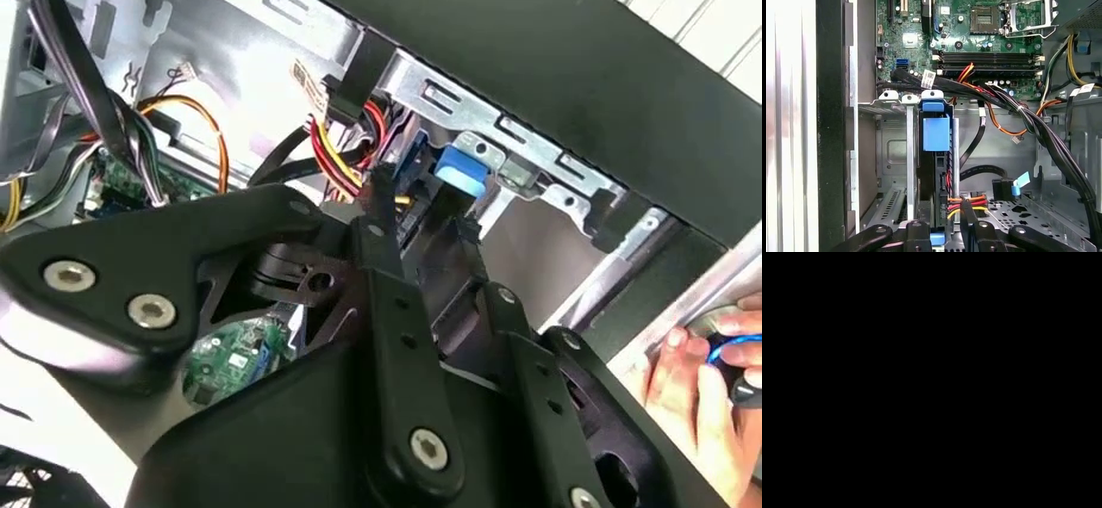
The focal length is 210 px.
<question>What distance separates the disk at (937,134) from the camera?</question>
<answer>16 cm</answer>
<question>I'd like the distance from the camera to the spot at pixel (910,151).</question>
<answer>17 cm</answer>
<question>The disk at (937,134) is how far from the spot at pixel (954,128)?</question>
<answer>2 cm</answer>
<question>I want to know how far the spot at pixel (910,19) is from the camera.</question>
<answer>30 cm</answer>
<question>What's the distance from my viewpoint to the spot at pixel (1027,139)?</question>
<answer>32 cm</answer>
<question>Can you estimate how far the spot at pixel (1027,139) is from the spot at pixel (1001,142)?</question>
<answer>4 cm</answer>
